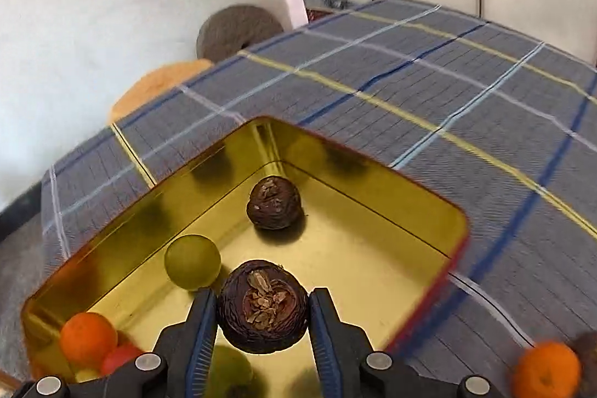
In the photo, the dark brown fruit @ <262, 302> appears, relative to the orange fruit @ <88, 335>, more to the right.
depth from camera, the orange fruit @ <88, 335> vs the dark brown fruit @ <262, 302>: farther
Carrying the red fruit @ <113, 357> to the dark brown fruit @ <262, 302> means a horizontal move to the right in the frame.
the depth move for the red fruit @ <113, 357> to reach the dark brown fruit @ <262, 302>, relative to the camera, is closer
